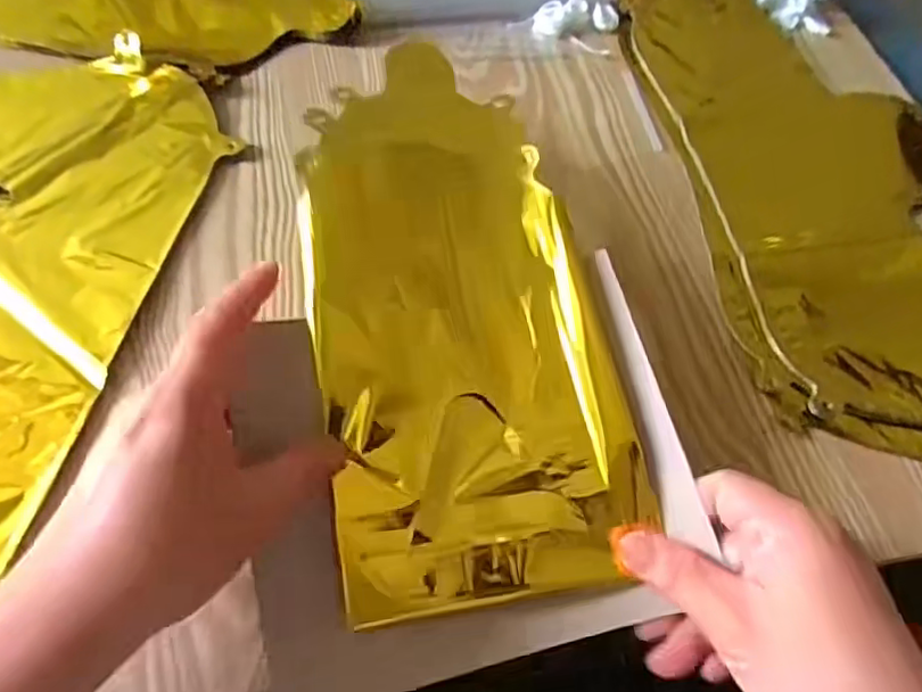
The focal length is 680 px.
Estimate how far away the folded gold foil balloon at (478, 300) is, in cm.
32.0
